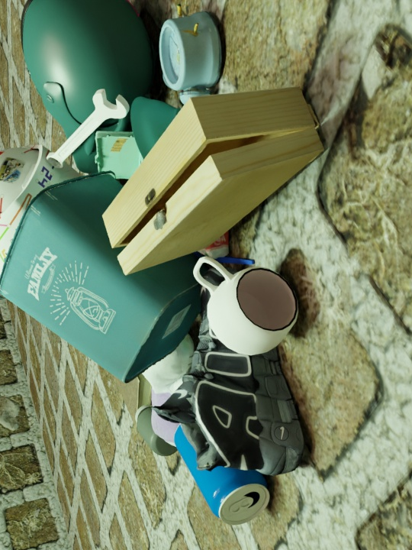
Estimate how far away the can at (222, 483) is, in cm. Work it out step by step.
Edges: (174, 441), (270, 496)
Physical size across the view ~ 14.6 cm
Apparent size = sqrt((270 - 174)**2 + (496 - 441)**2) = 111 px
Focal length ~ 700 px
Distance = focal length * physical size / apparent size = 700 * 14.6 / 111 = 92.1 cm
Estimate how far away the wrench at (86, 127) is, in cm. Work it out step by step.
Edges: (121, 95), (52, 164)
Physical size across the view ~ 13.9 cm
Apparent size = sqrt((121 - 52)**2 + (164 - 95)**2) = 98 px
Distance = focal length * physical size / apparent size = 700 * 13.9 / 98 = 99.3 cm
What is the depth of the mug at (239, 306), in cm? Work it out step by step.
Edges: (206, 306), (298, 306)
Physical size across the view ~ 9.9 cm
Apparent size = 298 - 206 = 92 px
Distance = focal length * physical size / apparent size = 700 * 9.9 / 92 = 75.3 cm
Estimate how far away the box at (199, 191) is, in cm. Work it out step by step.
Edges: (110, 244), (300, 90)
Physical size across the view ~ 25.6 cm
Apparent size = sqrt((300 - 110)**2 + (244 - 90)**2) = 245 px
Distance = focal length * physical size / apparent size = 700 * 25.6 / 245 = 73.1 cm
